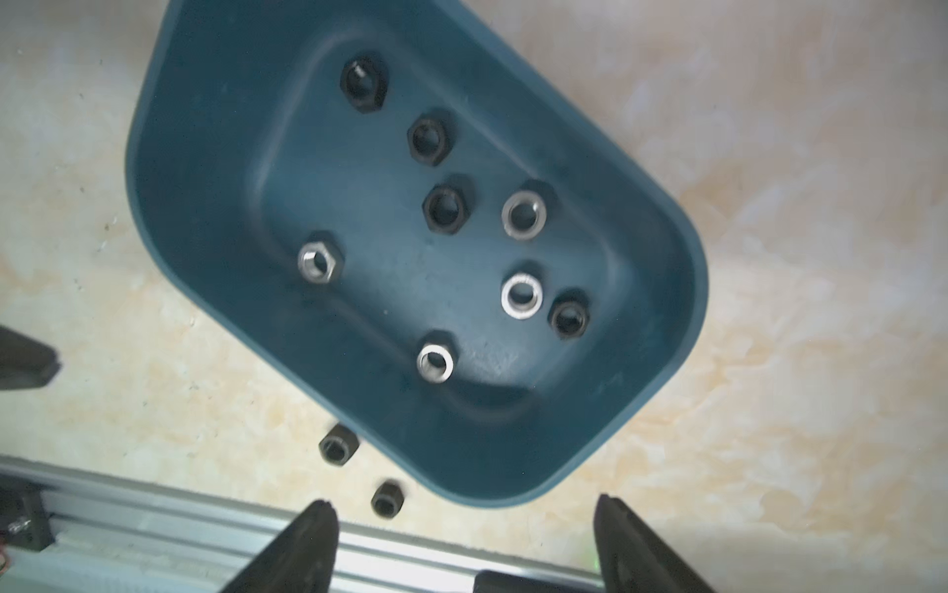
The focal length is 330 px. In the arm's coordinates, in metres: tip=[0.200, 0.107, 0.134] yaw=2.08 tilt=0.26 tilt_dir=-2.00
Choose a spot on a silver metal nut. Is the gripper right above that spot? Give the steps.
Silver metal nut: at (525, 229)
Going straight down, the gripper lands at: (500, 345)
Offset right in the image: about 0.013 m
Offset up in the image: about 0.068 m
Image right, in the arm's axes = (cos(yaw), sin(yaw)) = (cos(2.08), sin(2.08)) = (-0.487, 0.873)
Image up, in the arm's axes = (-sin(yaw), cos(yaw)) = (-0.873, -0.487)
Move = offset right * image right + offset up * image up = 0.013 * (-0.487, 0.873) + 0.068 * (-0.873, -0.487) = (-0.066, -0.022) m
Target = tip + move = (0.200, 0.107) + (-0.066, -0.022) = (0.134, 0.085) m
Length of the move = sqrt((-0.066)^2 + (-0.022)^2) = 0.070 m
Lined up (within 0.02 m)? 0.070 >= 0.02, so no
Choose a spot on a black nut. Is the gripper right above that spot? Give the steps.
Black nut: at (363, 83)
Going straight down, the gripper lands at: (500, 345)
Offset right in the image: about -0.078 m
Offset up in the image: about 0.141 m
Image right, in the arm's axes = (cos(yaw), sin(yaw)) = (cos(2.08), sin(2.08)) = (-0.487, 0.873)
Image up, in the arm's axes = (-sin(yaw), cos(yaw)) = (-0.873, -0.487)
Move = offset right * image right + offset up * image up = -0.078 * (-0.487, 0.873) + 0.141 * (-0.873, -0.487) = (-0.085, -0.137) m
Target = tip + move = (0.200, 0.107) + (-0.085, -0.137) = (0.115, -0.030) m
Length of the move = sqrt((-0.085)^2 + (-0.137)^2) = 0.161 m
Lined up (within 0.02 m)? 0.161 >= 0.02, so no
